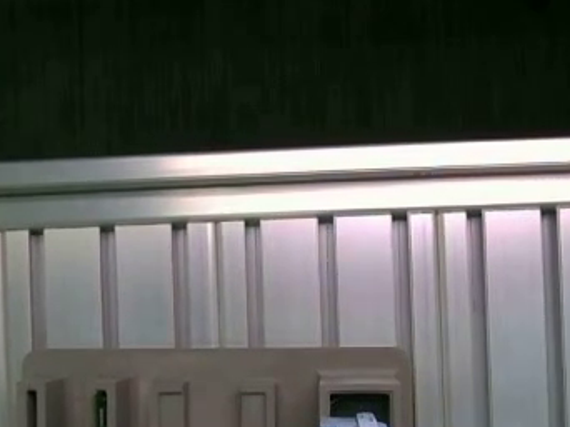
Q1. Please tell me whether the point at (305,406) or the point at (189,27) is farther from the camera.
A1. The point at (189,27) lies farther out.

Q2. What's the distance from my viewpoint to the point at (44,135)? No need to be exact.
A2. 1.24 m.

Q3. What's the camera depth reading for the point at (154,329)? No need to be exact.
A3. About 0.36 m from the camera.

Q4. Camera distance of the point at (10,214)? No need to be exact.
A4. The point at (10,214) sits about 0.37 m away.

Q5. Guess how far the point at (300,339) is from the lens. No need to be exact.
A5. Maybe 0.35 m.

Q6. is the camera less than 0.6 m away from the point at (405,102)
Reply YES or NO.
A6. NO

